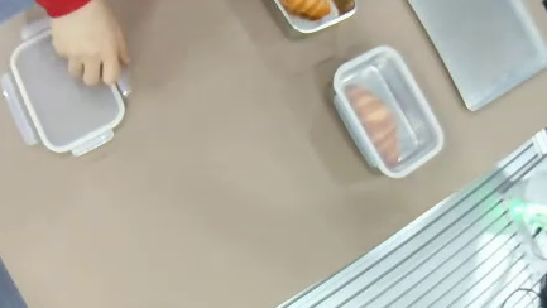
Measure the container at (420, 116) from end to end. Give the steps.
Actual span ≈ 19.5 cm
Edge pixels: (354, 58), (417, 168)
Span in the image = √((417 - 354)² + (168 - 58)²) = 127 px
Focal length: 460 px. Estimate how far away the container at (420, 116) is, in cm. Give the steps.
Depth = focal length × actual span / span in the image = 460 × 19.5 / 127 = 70.6 cm
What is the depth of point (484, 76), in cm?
77.3
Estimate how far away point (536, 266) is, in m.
0.96
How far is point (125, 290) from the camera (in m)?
0.64
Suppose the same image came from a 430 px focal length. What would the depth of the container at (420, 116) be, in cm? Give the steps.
Depth = focal length × actual span / span in the image = 430 × 19.5 / 127 = 66.0 cm
